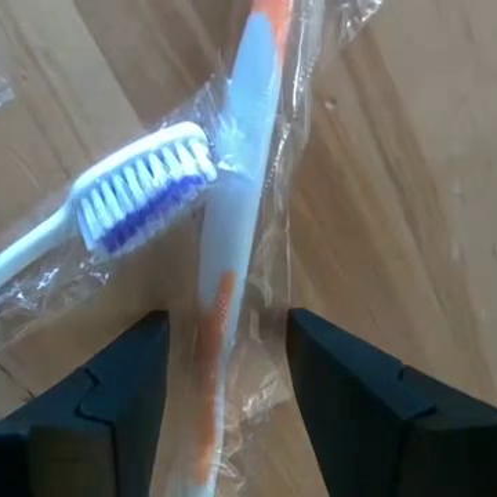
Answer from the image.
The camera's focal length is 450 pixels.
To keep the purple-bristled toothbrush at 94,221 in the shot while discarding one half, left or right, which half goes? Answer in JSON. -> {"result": "right"}
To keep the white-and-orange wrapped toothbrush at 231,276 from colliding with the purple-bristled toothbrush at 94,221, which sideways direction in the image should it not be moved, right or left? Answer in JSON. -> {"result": "left"}
